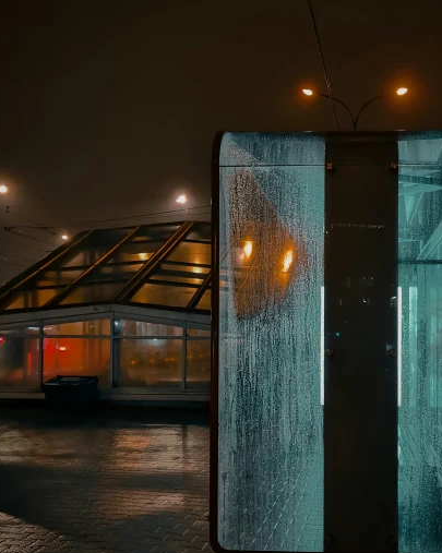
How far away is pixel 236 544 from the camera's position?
472 centimetres

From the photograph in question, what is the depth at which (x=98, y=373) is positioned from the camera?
2010 cm

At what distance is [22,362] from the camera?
20.9 meters

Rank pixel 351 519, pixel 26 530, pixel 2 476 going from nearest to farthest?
pixel 351 519 < pixel 26 530 < pixel 2 476

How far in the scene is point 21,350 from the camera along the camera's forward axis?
20925mm

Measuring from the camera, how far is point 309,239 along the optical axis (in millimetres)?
4799

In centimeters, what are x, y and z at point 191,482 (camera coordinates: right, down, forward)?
(-38, 267, 930)

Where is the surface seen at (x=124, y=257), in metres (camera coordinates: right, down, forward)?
(-3.11, -0.60, 23.42)

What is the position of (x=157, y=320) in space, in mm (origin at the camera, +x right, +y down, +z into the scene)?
(-1694, 1170, 19342)

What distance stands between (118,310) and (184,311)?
6.20 feet

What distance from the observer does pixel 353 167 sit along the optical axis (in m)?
4.74

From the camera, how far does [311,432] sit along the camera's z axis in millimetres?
4732

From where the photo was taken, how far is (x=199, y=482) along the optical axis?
9271 millimetres

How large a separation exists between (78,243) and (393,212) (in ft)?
71.7

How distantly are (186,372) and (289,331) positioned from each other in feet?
48.2

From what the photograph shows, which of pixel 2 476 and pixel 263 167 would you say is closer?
pixel 263 167

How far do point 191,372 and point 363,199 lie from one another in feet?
49.0

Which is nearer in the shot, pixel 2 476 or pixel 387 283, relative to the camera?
pixel 387 283

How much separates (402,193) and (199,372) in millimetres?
14901

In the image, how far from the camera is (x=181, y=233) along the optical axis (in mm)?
24080

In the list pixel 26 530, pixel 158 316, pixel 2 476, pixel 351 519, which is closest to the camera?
pixel 351 519

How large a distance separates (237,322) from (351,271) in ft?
2.74
